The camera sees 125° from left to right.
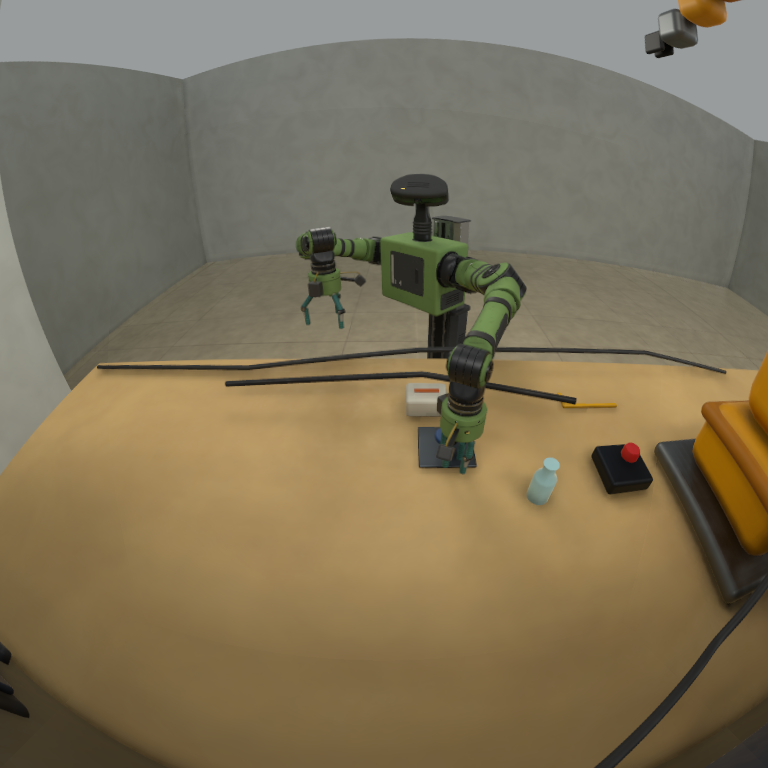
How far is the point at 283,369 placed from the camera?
3.422ft

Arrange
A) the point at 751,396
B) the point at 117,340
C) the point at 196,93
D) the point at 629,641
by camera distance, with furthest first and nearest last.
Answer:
the point at 196,93 → the point at 117,340 → the point at 751,396 → the point at 629,641

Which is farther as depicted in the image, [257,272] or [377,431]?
[257,272]

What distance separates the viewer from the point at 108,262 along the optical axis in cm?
332.2

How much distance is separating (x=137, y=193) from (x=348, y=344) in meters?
4.006

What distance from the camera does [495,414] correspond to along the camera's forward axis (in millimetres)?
846

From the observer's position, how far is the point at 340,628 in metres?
0.448

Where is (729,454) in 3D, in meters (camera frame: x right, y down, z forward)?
(0.699, 0.143, 0.457)

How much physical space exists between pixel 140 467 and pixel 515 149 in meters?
5.989

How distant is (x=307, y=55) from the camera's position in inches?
143.49

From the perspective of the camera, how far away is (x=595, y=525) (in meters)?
0.562

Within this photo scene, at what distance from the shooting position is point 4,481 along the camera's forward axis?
1.978 feet

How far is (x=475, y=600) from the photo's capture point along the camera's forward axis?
47.7 centimetres

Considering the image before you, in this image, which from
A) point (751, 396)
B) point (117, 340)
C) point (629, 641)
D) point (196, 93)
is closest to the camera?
point (629, 641)

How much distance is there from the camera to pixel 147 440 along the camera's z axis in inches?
31.02

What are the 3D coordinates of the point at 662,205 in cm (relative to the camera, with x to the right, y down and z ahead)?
(514.4, -329.7, 446.9)

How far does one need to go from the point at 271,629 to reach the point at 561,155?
6410 mm

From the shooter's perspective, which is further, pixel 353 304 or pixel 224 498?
pixel 353 304

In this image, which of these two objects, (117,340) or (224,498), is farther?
(117,340)

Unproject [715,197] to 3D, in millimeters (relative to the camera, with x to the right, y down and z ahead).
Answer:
(6620, -3724, 4058)

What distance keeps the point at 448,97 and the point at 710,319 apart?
200.92 inches

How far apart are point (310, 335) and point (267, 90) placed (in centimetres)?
446.2

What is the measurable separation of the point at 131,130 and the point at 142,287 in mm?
2358
